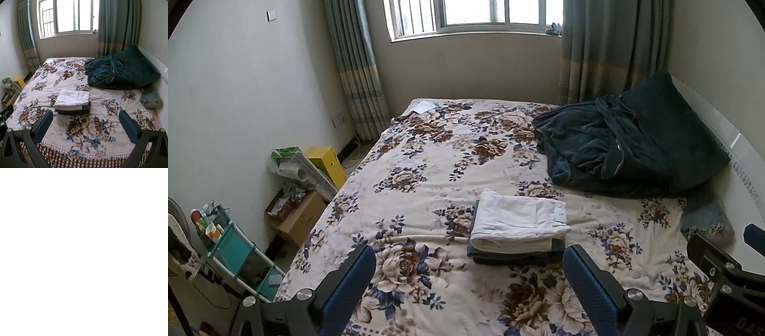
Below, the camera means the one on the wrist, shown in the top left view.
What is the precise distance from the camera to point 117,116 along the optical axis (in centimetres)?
66.4

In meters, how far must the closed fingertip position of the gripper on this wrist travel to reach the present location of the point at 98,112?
0.641

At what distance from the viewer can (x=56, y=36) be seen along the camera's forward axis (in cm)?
148.9

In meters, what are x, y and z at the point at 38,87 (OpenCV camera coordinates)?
(-0.638, 0.033, 0.978)

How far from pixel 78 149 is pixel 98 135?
0.645 feet

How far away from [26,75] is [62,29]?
1.590 m

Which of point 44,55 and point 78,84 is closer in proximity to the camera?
point 78,84

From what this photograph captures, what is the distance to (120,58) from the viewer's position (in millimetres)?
1105

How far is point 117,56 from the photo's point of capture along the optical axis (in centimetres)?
116.4

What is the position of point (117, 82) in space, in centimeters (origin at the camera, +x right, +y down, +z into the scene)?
(39.4, -2.2, 88.3)

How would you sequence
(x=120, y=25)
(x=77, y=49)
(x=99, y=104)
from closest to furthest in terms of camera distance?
(x=99, y=104) → (x=120, y=25) → (x=77, y=49)

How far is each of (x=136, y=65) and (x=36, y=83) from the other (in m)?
1.447

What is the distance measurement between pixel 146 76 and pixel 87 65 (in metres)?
0.862

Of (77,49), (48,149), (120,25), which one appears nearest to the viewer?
(48,149)

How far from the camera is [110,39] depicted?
136.8 cm

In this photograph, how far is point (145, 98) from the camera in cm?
74.5

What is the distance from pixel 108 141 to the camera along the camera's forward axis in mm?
498

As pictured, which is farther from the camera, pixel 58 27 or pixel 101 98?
pixel 58 27

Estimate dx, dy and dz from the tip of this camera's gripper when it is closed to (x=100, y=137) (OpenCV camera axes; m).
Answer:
(0.128, 0.386, 0.402)

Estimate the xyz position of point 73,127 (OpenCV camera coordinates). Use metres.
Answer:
(-0.089, 0.364, 0.600)

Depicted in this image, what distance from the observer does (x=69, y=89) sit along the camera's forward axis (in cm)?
94.3

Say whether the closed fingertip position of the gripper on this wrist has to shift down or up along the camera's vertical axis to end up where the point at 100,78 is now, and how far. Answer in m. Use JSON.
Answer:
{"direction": "up", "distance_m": 0.115}

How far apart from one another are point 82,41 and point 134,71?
1199 mm

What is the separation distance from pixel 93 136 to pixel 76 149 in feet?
0.575

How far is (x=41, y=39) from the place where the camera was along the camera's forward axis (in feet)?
5.013

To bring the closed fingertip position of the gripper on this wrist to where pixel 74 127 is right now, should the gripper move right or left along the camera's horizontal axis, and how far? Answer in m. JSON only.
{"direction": "left", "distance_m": 0.090}

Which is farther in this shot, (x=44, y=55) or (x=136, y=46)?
(x=44, y=55)
